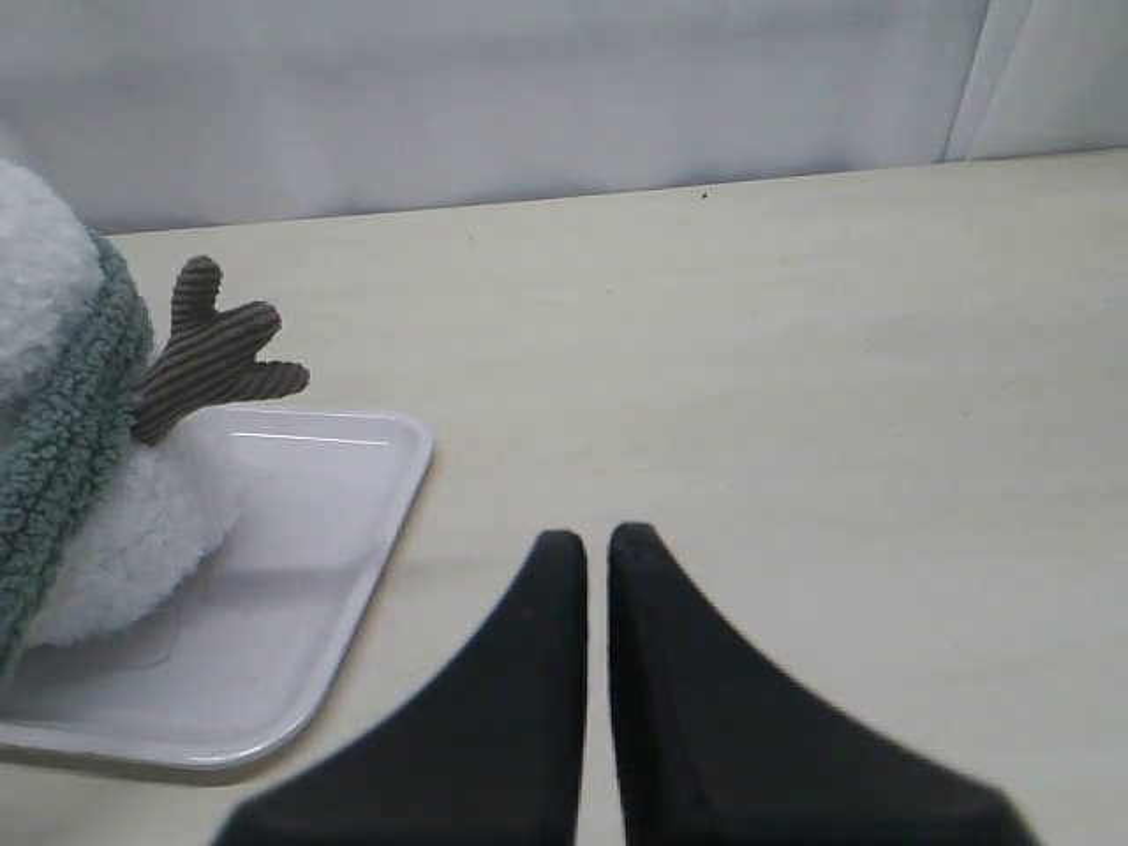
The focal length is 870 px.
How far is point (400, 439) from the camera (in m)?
0.445
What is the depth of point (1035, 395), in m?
0.445
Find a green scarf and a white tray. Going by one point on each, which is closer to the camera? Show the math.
Green scarf: at (67, 448), depth ≈ 27.6 cm
White tray: at (221, 677), depth ≈ 33.0 cm
Depths: 27.6 < 33.0
Closer to the camera: green scarf
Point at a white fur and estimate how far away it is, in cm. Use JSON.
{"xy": [166, 512], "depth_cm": 32.0}
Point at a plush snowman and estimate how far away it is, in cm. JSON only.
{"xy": [124, 480], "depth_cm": 30.3}
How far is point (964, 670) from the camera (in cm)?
31.6
